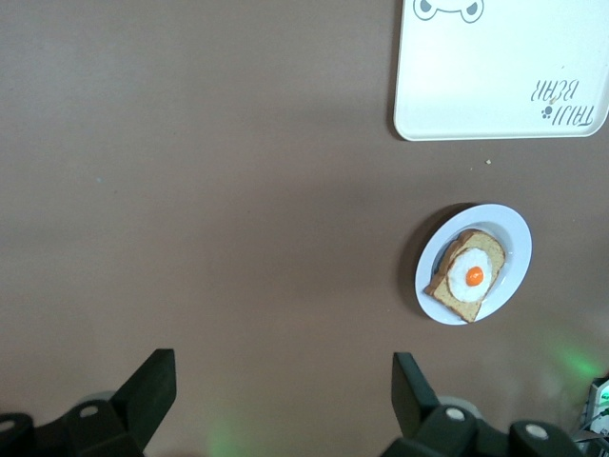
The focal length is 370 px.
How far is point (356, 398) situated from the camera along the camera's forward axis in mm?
691

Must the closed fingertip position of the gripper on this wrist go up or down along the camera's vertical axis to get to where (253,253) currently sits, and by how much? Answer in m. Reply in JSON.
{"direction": "up", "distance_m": 0.032}

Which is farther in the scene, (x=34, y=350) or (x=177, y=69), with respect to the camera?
(x=34, y=350)

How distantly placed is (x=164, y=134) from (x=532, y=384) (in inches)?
35.17

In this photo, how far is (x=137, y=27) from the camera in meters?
0.407

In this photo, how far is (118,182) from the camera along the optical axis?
1.502 ft

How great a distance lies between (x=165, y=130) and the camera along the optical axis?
0.451 m

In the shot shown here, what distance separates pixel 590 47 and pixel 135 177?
68.5cm

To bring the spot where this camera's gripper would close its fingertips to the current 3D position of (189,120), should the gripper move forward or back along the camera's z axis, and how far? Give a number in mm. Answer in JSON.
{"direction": "forward", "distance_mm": 290}

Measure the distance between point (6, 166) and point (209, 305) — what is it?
0.301 meters

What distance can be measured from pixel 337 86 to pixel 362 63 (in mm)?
44

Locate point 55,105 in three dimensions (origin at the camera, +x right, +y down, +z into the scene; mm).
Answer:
(-285, -144, 413)

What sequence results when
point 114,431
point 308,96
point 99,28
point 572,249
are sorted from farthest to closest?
point 572,249 > point 308,96 > point 99,28 > point 114,431

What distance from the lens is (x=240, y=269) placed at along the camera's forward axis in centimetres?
54.0

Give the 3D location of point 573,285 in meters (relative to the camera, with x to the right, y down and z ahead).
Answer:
(0.533, 0.105, 0.733)

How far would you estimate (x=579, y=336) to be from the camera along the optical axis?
796mm

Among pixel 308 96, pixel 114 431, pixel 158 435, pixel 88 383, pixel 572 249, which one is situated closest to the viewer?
pixel 114 431

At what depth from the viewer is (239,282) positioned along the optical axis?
547 mm

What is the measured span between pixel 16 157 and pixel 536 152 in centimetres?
73.4

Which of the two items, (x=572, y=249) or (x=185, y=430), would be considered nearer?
(x=185, y=430)

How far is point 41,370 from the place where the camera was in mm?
519

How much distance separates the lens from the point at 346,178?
1.747 ft

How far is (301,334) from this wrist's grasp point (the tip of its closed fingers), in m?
0.457

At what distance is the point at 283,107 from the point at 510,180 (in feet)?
1.303

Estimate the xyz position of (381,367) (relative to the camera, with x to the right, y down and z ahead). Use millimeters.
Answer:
(136, 250, 679)

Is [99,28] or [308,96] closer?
[99,28]

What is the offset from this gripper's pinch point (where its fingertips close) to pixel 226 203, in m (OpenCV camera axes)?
(-0.099, -0.102, 0.337)
